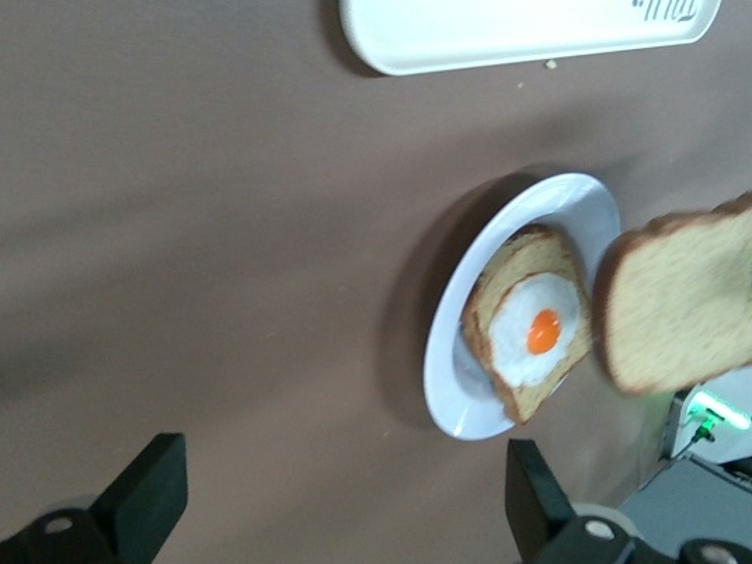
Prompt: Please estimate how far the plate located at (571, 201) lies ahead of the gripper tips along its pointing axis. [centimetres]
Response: roughly 23.6 cm

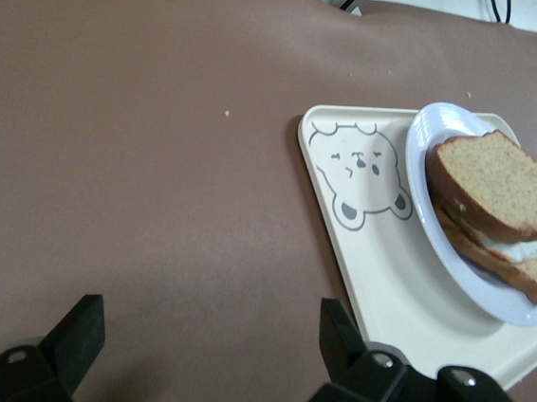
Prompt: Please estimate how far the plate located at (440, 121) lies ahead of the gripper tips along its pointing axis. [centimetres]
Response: roughly 21.4 cm

